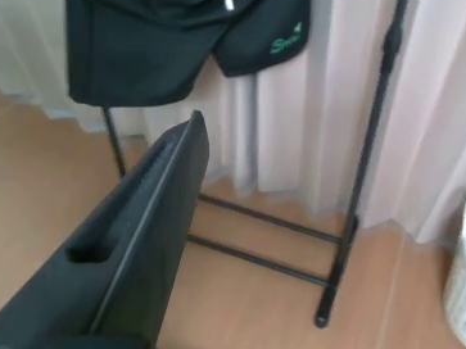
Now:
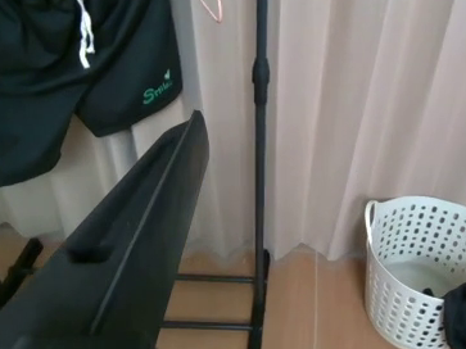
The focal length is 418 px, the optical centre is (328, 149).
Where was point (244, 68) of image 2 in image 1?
[375, 32]
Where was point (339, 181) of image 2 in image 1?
[446, 166]
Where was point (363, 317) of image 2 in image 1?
[438, 307]
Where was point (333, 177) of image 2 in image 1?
[440, 161]
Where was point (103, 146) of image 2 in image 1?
[230, 87]
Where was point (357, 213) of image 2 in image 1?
[456, 204]
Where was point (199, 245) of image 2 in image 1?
[295, 195]
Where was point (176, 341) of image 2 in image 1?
[258, 278]
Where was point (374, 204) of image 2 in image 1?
out of view
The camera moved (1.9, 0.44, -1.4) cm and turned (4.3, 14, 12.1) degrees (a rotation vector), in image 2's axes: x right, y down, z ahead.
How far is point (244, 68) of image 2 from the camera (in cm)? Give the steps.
Match in image 1: (375, 32)
Lens distortion: small
With the camera's turn undone = (375, 32) rotated by (-4.3, -14, -12.1) degrees = (251, 68)
Disparity in x = 251 - 244 = 7 px, too small to triangulate
Depth by eye ≈ 103.3 cm
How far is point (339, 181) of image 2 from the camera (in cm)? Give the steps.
Match in image 1: (446, 166)
Lens distortion: small
With the camera's turn undone = (446, 166) rotated by (-4.3, -14, -12.1) degrees = (346, 182)
Disparity in x = 346 - 339 = 7 px, too small to triangulate
Depth by eye ≈ 123.6 cm
